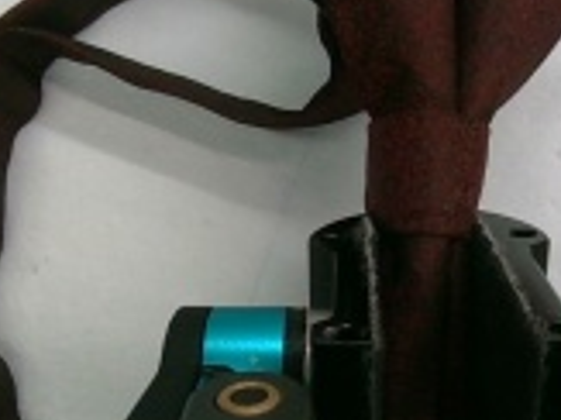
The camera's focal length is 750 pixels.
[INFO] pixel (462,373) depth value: 9.4 cm
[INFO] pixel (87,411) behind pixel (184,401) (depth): 5.2 cm
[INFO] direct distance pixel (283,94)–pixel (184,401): 7.7 cm
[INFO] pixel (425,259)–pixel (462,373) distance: 1.6 cm
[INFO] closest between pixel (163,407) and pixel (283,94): pixel (163,407)
